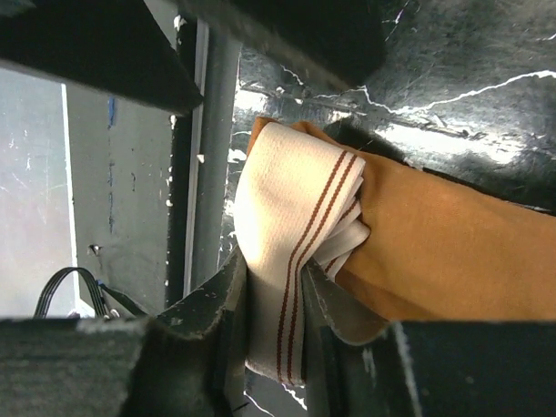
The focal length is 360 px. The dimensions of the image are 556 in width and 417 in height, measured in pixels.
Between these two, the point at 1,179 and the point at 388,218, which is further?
the point at 1,179

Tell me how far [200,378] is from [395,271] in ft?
0.28

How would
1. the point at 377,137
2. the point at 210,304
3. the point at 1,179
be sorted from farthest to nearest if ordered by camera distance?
the point at 1,179
the point at 377,137
the point at 210,304

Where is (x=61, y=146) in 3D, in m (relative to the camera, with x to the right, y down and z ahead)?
(-0.173, -0.050, 0.283)

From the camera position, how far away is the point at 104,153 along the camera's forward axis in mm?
246

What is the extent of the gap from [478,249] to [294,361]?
0.07 meters

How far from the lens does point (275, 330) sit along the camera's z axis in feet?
0.38

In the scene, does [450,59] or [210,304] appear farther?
[450,59]

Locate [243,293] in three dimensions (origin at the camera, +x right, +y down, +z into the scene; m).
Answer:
(-0.010, 0.025, 0.103)

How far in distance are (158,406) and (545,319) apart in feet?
0.33

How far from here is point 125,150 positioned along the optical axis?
0.760 feet

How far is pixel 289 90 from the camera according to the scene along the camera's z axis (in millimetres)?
153

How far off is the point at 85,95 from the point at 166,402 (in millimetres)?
253

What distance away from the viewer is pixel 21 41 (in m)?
0.11

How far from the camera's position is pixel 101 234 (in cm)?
26.9

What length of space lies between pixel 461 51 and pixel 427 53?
0.035ft

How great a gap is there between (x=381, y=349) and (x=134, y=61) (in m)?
0.13

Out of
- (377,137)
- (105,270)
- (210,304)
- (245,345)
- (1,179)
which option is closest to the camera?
(210,304)

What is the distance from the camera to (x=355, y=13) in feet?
0.21

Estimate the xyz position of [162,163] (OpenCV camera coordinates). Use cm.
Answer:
(-6.9, -2.7, 21.3)

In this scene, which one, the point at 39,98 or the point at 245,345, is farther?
the point at 39,98

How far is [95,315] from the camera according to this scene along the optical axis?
298 millimetres

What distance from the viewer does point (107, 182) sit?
250 mm
